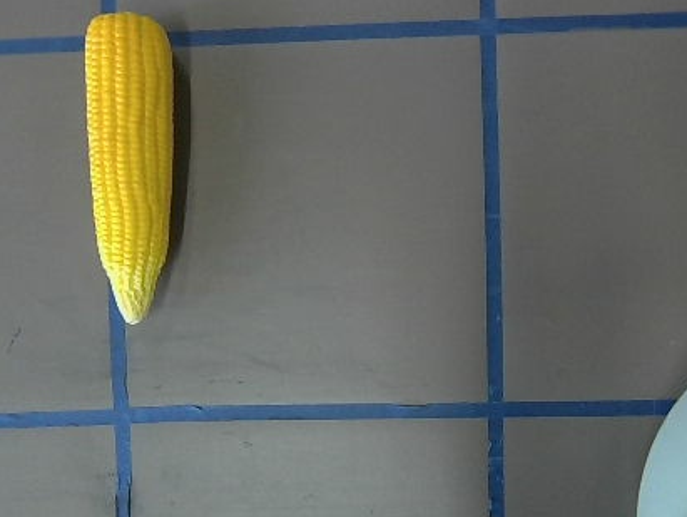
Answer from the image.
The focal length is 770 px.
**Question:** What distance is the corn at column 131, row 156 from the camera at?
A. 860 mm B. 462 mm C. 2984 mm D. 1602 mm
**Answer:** B. 462 mm

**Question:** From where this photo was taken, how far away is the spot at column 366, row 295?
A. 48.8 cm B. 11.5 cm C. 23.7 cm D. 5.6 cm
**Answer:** A. 48.8 cm

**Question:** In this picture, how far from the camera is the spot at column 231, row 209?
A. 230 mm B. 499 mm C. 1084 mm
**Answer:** B. 499 mm

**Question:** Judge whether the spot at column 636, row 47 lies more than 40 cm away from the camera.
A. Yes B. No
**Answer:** A. Yes

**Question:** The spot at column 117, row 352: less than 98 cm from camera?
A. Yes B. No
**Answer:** A. Yes

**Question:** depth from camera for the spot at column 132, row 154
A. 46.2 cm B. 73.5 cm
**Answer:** A. 46.2 cm

